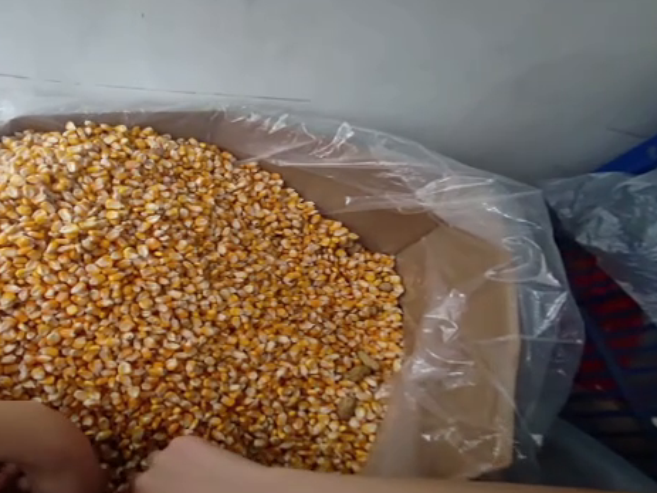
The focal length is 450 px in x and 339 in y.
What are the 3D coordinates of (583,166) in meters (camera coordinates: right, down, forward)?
(0.226, -0.104, 0.573)

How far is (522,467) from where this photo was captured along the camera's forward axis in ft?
0.909

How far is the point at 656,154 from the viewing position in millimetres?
503

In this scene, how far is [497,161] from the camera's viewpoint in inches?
21.13

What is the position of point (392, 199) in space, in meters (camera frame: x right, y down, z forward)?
(0.046, -0.053, 0.433)

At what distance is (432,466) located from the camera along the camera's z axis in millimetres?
301

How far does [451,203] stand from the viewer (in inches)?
16.15

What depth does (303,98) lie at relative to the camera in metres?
0.418

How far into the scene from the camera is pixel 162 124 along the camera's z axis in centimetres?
37.4

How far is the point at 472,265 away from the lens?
39.8 cm

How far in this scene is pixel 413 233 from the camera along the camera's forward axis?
0.489 metres

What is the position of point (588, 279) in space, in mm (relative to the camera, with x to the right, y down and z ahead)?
(219, 41, 546)
